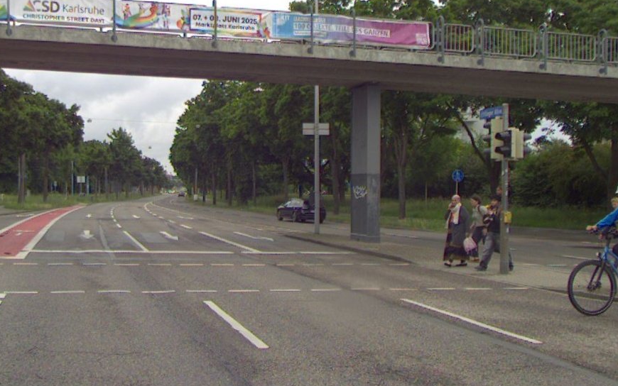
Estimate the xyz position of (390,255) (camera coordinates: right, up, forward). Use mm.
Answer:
(1863, -1435, 17469)

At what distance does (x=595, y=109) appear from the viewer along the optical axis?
32.4 meters

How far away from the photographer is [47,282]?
10.3 metres

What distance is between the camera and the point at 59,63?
20063 millimetres

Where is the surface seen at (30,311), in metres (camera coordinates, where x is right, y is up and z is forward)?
(-3.30, -1.37, 7.92)

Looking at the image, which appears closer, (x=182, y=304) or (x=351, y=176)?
(x=182, y=304)

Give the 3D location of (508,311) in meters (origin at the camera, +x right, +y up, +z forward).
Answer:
(2.48, -1.46, 9.62)

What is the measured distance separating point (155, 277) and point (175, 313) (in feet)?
11.0

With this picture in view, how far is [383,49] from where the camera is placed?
21.5 meters

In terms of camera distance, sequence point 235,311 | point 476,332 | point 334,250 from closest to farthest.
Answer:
1. point 476,332
2. point 235,311
3. point 334,250

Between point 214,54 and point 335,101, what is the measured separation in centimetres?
2320

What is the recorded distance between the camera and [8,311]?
307 inches

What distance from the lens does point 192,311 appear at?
8.43 metres

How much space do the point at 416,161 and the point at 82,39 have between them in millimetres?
41740

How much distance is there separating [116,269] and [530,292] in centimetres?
674

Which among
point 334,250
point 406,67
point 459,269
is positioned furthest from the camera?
point 406,67

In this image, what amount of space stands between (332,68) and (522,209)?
27517 mm

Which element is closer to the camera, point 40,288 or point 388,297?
point 40,288

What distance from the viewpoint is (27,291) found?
364 inches

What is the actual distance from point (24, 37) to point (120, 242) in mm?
6033

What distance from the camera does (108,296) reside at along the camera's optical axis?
9.23 m

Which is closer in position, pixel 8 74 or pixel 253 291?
pixel 253 291

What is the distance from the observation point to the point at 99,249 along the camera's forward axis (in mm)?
16125
